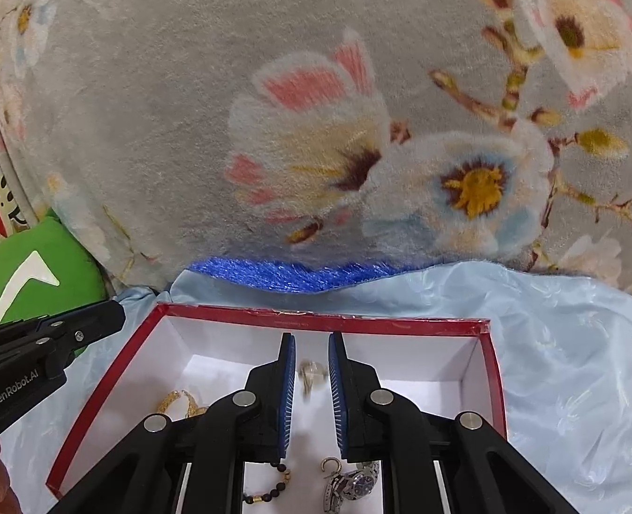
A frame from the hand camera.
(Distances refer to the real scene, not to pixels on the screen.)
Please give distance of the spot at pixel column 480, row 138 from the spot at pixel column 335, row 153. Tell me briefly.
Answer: Roughly 5.4 inches.
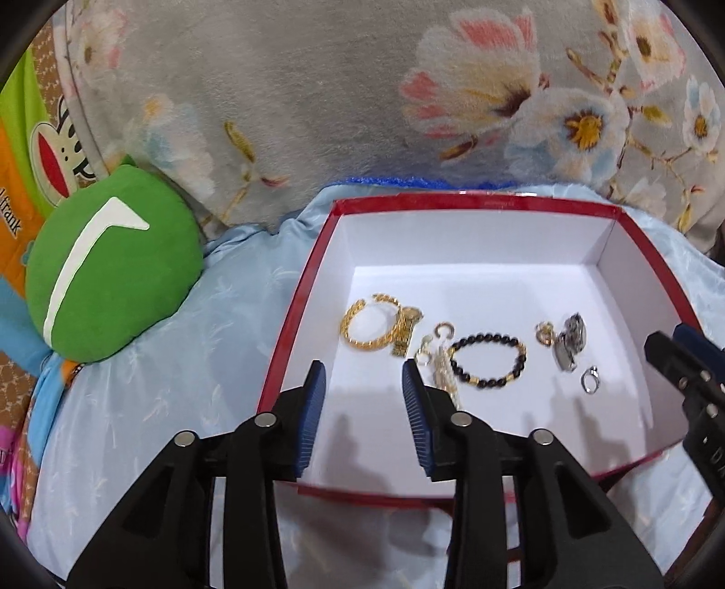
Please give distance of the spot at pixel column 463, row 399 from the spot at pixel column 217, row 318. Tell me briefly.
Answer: Roughly 10.6 inches.
